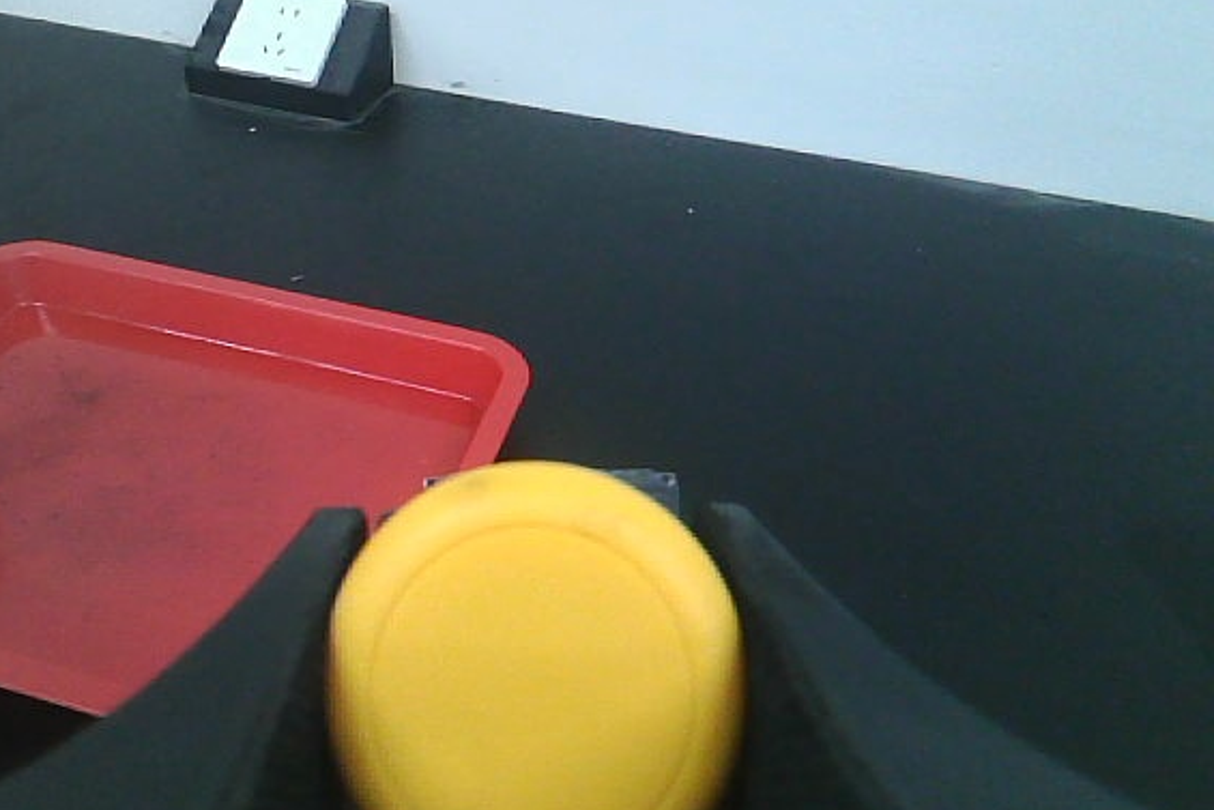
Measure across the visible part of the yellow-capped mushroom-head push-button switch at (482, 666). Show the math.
Physical size ≈ 3.5 cm
Edge pixels: (327, 666), (744, 666)
Size in the image = 744 − 327 = 417 px
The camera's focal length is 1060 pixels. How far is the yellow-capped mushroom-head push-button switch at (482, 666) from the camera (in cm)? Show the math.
Distance from the camera = focal length × physical size / size in the image = 1060 × 3.5 / 417 = 8.9 cm
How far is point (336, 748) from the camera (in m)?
0.072
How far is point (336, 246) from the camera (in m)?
0.697
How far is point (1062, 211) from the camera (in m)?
0.788
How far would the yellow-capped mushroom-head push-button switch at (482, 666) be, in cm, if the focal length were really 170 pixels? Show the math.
Distance from the camera = focal length × physical size / size in the image = 170 × 3.5 / 417 = 1.4 cm
